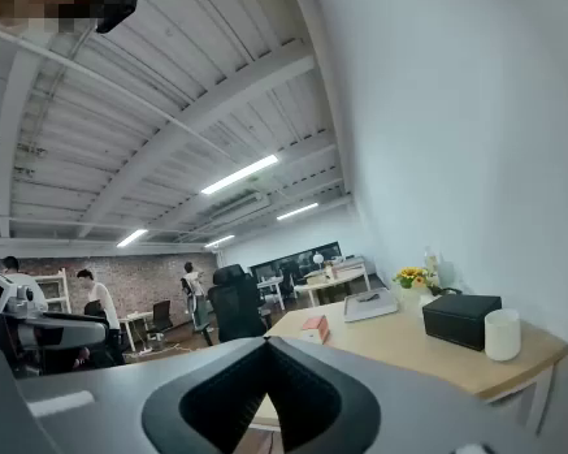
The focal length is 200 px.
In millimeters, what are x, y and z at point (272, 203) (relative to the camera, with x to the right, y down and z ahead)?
(-290, -590, 4910)

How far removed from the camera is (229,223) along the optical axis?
481.2 cm

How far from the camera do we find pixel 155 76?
4.648 feet

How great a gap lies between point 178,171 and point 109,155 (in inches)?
44.45

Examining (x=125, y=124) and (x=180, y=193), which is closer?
(x=125, y=124)

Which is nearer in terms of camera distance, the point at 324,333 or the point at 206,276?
the point at 324,333

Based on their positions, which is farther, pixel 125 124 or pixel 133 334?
pixel 133 334

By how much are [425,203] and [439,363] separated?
2.777 ft

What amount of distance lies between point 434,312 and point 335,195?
457.6 cm

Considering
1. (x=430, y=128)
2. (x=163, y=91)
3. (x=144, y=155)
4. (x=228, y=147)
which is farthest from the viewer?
(x=228, y=147)

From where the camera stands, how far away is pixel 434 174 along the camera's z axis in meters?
0.75

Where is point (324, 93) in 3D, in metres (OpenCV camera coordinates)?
(0.457, -1.497, 1.977)

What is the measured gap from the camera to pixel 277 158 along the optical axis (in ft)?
7.89

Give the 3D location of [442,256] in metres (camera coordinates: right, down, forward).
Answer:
(0.833, 0.142, 0.873)

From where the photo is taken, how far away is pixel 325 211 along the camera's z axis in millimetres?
4851

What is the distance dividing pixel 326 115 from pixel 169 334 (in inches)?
231.51

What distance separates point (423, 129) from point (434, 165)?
6.33 inches

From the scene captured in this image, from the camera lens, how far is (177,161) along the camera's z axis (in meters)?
2.79

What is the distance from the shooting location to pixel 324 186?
15.525 feet

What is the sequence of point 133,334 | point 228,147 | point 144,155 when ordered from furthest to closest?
1. point 133,334
2. point 228,147
3. point 144,155

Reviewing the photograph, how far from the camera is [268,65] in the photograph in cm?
155.4

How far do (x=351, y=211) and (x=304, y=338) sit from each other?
14.289 feet

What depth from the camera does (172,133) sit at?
1.93 m
